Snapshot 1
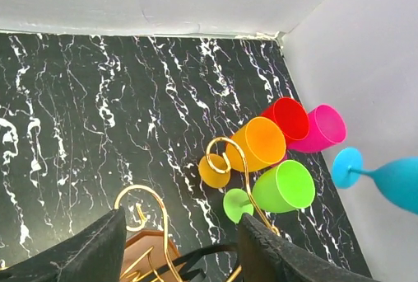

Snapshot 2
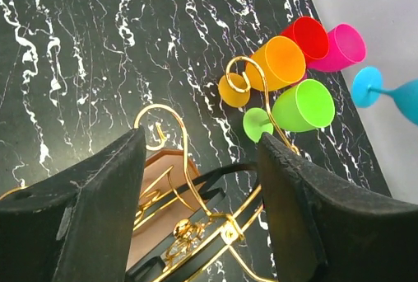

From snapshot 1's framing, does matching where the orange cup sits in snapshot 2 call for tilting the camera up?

No.

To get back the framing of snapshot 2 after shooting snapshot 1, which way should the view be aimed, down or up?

Down.

